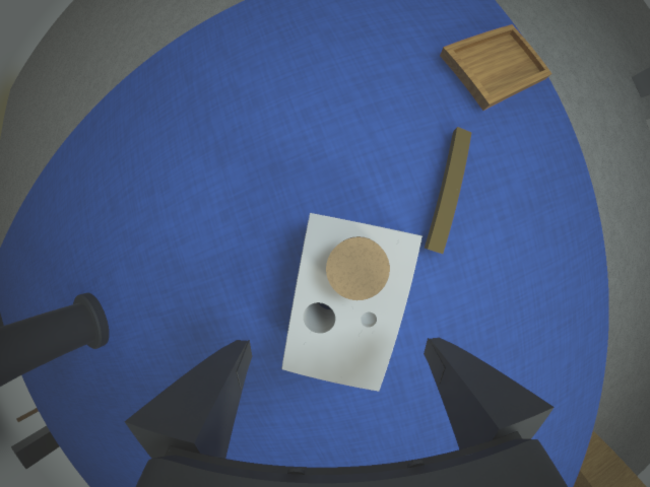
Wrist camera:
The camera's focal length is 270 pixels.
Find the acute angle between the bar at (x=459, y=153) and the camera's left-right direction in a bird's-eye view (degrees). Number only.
74
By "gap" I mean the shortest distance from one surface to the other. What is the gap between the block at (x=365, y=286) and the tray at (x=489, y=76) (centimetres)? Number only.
15.4
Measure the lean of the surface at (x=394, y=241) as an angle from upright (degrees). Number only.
90
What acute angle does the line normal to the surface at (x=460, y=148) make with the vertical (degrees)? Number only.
0
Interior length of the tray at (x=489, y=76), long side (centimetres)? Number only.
10.5
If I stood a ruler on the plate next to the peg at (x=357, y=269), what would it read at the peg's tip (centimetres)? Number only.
1.9
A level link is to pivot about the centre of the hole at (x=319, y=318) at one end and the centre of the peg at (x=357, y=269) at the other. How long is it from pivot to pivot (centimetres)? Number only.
4.8
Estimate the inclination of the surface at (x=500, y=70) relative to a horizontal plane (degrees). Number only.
0
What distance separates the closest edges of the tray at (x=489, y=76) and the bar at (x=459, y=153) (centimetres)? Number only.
3.9
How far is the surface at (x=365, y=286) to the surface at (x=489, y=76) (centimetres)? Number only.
25.2
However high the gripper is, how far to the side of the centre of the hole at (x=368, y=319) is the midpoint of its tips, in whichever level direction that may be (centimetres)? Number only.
1.6
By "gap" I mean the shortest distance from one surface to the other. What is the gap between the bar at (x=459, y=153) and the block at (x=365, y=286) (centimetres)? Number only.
1.8
